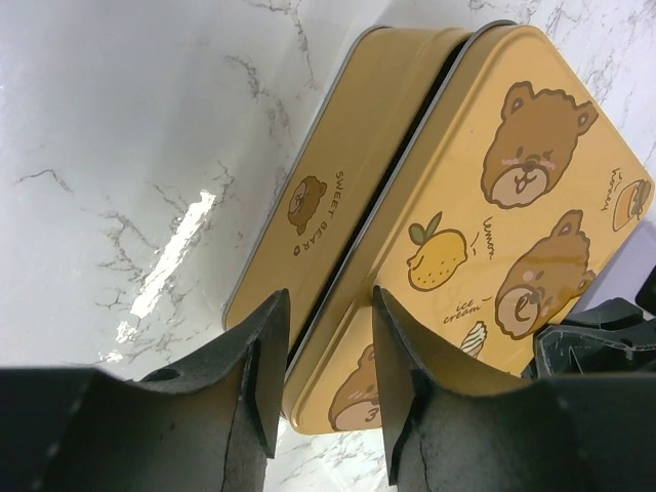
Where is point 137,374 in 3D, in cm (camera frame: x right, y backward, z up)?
(-9.8, -20.0, -6.4)

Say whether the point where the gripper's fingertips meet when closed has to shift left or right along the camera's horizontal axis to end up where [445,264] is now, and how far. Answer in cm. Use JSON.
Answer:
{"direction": "right", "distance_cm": 4.8}

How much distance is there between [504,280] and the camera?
0.198m

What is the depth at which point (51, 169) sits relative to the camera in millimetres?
144

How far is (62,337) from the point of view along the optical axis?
6.76 inches

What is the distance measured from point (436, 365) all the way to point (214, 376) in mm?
43

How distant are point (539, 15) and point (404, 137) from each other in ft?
0.556

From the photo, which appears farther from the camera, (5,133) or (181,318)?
(181,318)

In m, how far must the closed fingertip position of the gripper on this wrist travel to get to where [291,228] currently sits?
0.049

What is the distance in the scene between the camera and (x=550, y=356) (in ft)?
0.867

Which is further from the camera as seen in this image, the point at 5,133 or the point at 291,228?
the point at 291,228

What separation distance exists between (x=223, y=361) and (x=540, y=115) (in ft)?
0.470

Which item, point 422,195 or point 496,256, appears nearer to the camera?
point 422,195

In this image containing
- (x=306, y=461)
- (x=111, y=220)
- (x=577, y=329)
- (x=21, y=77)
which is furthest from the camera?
(x=306, y=461)

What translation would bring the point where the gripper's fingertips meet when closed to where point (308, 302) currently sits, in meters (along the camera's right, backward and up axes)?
(-0.009, -0.016, -0.004)

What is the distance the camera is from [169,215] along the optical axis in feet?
0.572

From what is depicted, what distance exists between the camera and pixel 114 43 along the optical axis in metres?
0.138

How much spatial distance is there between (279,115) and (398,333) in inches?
4.81

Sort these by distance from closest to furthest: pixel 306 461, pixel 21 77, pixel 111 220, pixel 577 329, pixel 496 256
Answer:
pixel 21 77, pixel 111 220, pixel 496 256, pixel 577 329, pixel 306 461

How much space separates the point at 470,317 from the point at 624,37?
0.265 m

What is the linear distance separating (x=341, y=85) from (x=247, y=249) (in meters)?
0.091

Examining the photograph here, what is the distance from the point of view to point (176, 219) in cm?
17.7

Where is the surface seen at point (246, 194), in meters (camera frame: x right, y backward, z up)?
(-0.041, -0.190, 0.025)

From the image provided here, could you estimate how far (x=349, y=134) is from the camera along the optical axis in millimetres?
171

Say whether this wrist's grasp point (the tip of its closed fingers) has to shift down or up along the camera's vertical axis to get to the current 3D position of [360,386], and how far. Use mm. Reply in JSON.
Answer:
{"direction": "down", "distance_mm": 42}

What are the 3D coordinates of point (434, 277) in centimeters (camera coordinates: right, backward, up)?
(4.2, -16.8, -1.2)

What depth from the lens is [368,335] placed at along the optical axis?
16.2 centimetres
